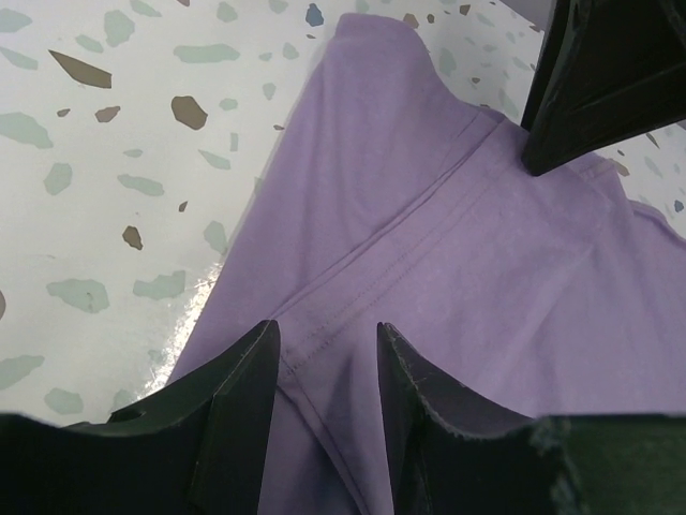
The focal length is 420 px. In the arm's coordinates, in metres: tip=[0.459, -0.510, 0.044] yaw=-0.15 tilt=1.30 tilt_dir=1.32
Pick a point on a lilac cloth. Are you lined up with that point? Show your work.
Lilac cloth: at (399, 211)
Going straight down, the gripper lands at: (309, 344)
Gap right in the picture ≈ 0.044 m
Gap up in the picture ≈ 0.071 m
Picture right, in the arm's axes = (cos(yaw), sin(yaw)) = (cos(-0.15), sin(-0.15)) = (0.989, -0.149)
Picture up, in the arm's axes = (-sin(yaw), cos(yaw)) = (0.149, 0.989)
Move = gap right × picture right + gap up × picture up = 0.044 × (0.989, -0.149) + 0.071 × (0.149, 0.989) = (0.054, 0.064) m
New position = tip + move = (0.459, -0.510) + (0.054, 0.064) = (0.513, -0.446) m
Length of the move = √(0.054² + 0.064²) = 0.084 m
Lined up (within 0.02 m)? 0.084 ≥ 0.02, so no
